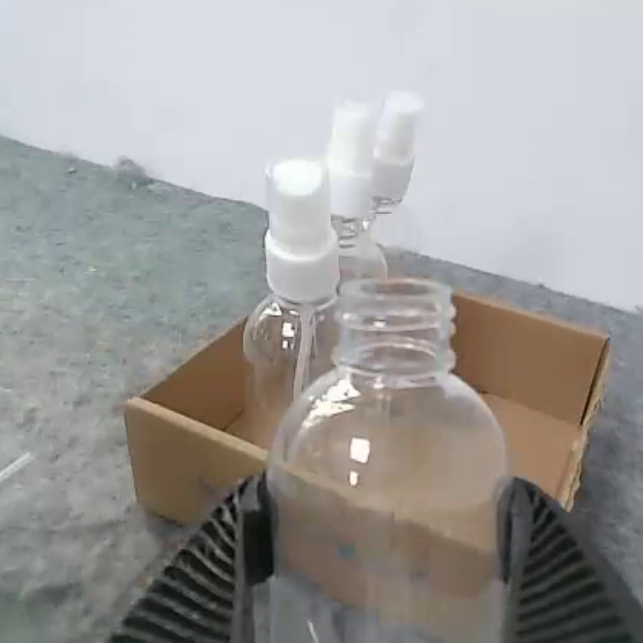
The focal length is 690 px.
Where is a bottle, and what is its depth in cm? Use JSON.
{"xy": [389, 453], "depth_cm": 11.3}
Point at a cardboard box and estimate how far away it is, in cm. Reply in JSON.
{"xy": [536, 368], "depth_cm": 34.8}
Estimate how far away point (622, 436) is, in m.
0.353
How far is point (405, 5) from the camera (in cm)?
42.9
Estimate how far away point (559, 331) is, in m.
0.333
